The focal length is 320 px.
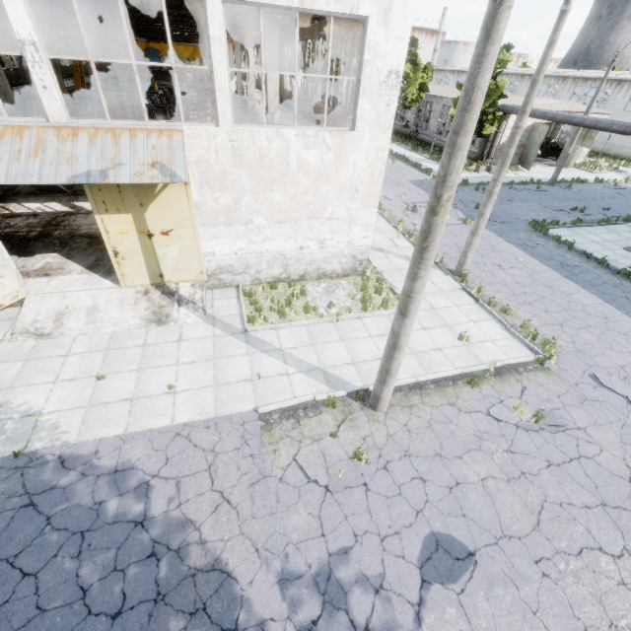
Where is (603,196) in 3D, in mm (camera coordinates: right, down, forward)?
(23623, -9732, 25844)

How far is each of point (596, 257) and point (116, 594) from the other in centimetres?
2215

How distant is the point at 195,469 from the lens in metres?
6.75

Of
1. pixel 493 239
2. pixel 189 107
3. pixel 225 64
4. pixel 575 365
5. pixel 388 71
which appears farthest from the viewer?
pixel 189 107

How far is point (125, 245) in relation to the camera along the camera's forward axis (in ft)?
33.5

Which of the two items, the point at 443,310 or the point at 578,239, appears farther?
the point at 578,239

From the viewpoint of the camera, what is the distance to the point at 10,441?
698 cm

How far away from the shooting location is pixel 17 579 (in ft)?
17.0

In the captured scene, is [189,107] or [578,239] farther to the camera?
[189,107]

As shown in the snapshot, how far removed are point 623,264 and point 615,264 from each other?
46cm

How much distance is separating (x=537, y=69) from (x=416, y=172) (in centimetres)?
1960

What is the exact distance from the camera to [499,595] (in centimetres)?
542

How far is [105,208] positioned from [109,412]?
19.5 feet

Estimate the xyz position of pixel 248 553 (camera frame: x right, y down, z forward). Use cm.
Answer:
(-119, 427, 566)

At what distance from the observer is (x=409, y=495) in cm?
662

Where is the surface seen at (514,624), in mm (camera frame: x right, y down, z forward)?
(3239, 5040, 5145)

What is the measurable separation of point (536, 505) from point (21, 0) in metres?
15.2

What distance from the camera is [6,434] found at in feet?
23.3

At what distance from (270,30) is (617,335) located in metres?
16.5

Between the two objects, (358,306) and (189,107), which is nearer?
(358,306)

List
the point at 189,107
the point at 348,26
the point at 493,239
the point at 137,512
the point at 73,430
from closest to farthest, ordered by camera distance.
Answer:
the point at 137,512, the point at 73,430, the point at 348,26, the point at 493,239, the point at 189,107

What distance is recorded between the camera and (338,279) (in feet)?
43.2

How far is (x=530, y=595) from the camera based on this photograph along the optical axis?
17.9 ft
